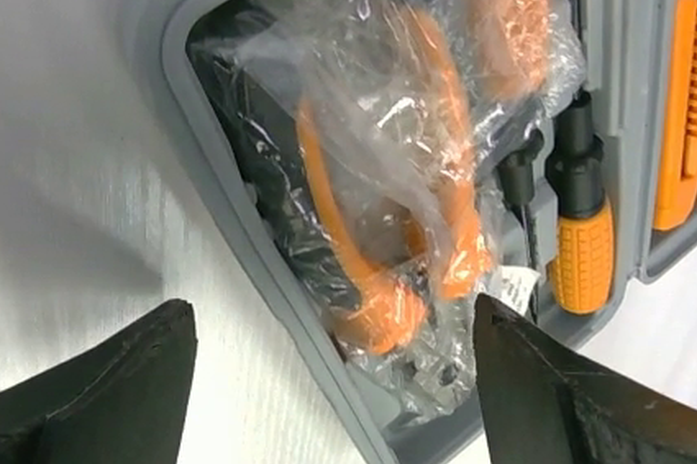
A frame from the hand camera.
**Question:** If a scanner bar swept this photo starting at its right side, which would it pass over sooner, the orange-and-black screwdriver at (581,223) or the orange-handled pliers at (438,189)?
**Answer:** the orange-and-black screwdriver

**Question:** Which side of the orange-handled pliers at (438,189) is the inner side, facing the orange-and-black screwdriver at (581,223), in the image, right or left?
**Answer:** right

